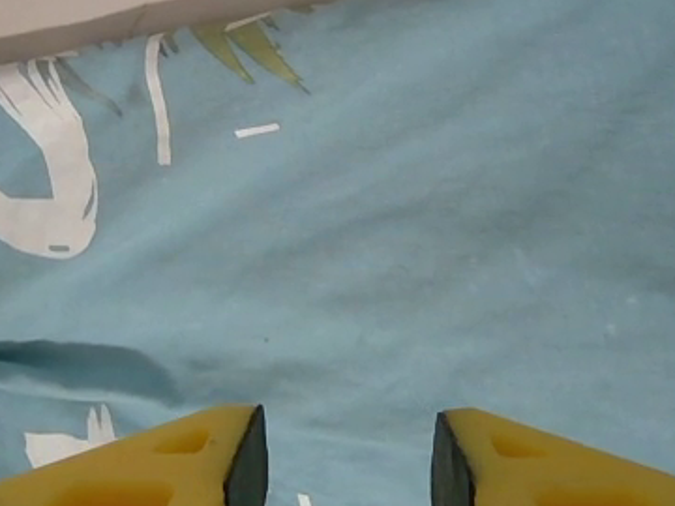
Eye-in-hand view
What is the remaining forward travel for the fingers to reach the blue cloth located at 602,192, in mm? 89
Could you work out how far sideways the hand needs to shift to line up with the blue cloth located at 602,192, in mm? right by 61
